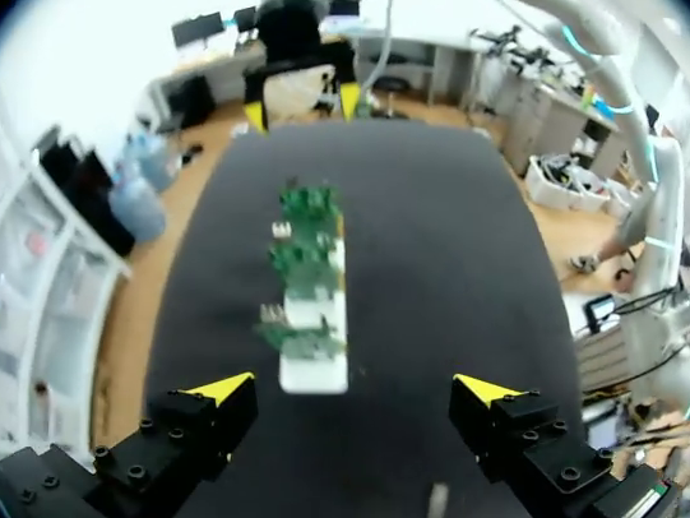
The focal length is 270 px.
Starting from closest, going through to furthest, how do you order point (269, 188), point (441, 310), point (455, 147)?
point (441, 310) → point (269, 188) → point (455, 147)

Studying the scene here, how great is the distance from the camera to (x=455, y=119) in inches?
83.49

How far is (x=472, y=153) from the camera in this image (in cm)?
56.1

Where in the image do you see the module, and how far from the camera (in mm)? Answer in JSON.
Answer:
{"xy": [438, 503], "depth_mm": 205}

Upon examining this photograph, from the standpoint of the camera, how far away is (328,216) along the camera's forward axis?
310mm

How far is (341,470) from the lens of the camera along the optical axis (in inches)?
9.54

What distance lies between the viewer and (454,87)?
85.36 inches

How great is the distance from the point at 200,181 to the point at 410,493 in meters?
2.033

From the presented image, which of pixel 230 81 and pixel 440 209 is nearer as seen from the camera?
pixel 440 209

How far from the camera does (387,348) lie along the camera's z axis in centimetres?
32.5

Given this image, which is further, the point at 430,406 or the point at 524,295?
the point at 524,295

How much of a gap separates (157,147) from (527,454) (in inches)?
84.09

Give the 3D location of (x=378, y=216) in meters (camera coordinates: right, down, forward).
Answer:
(0.055, -0.072, 0.446)

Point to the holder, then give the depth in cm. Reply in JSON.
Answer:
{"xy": [313, 373], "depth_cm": 30.8}

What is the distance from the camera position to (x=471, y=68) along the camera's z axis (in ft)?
6.024

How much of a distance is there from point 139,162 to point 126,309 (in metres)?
1.016

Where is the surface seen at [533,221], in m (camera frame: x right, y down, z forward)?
(0.378, -0.083, 0.443)

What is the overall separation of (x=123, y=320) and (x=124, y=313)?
4.6 cm

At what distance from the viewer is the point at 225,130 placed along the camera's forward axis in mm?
2113
